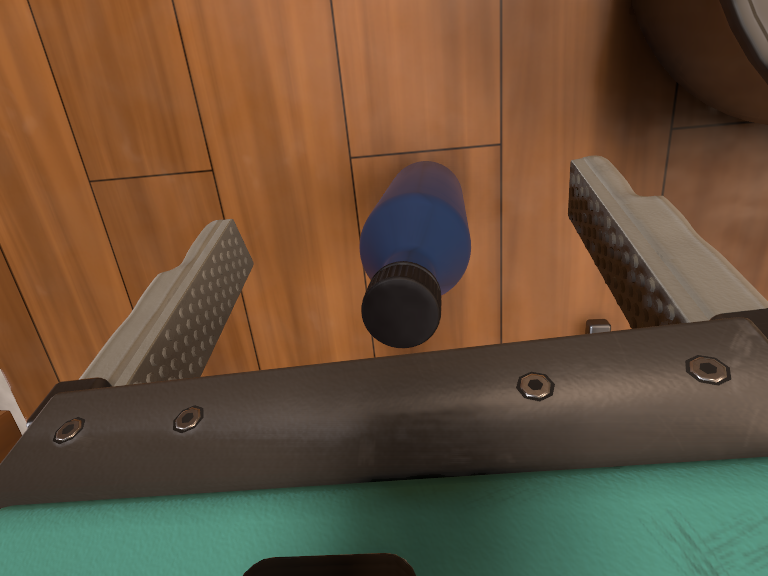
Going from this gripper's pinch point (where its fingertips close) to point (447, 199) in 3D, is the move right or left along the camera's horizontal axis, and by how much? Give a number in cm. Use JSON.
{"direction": "right", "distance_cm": 2.9}

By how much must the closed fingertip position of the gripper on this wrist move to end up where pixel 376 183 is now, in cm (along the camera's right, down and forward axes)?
(-1.1, -6.2, 21.6)

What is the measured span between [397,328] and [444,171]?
188mm

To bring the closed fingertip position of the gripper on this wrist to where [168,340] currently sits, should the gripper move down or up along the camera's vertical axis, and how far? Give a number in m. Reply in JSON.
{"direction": "down", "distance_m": 0.037}

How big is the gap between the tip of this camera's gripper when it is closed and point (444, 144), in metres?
0.221

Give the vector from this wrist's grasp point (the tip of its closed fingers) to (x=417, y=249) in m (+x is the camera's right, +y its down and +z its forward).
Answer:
(0.011, 0.007, 0.048)

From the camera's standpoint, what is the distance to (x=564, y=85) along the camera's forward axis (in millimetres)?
323

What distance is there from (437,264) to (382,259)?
25mm

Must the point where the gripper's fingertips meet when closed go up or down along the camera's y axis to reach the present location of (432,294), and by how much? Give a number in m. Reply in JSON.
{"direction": "down", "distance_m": 0.027}

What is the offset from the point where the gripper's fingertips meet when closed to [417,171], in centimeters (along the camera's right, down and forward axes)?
(1.8, -5.4, 14.8)

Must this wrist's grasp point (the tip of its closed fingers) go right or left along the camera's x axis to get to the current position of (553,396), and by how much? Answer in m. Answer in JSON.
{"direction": "right", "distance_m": 0.017}

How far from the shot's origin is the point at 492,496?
0.158 ft

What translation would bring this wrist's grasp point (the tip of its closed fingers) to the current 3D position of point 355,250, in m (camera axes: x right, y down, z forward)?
(-0.029, -0.009, 0.241)

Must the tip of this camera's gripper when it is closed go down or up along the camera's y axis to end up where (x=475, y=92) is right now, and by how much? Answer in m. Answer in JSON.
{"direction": "up", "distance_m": 0.122}

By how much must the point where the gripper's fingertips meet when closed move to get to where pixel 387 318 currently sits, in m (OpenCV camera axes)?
(-0.003, 0.036, 0.016)

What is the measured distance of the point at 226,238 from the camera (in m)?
0.147

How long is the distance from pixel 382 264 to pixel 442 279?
0.098ft

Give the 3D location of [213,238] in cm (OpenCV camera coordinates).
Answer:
(-5.5, -1.6, 14.4)

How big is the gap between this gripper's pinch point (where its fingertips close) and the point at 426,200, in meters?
0.075

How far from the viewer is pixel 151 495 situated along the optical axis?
2.37 inches
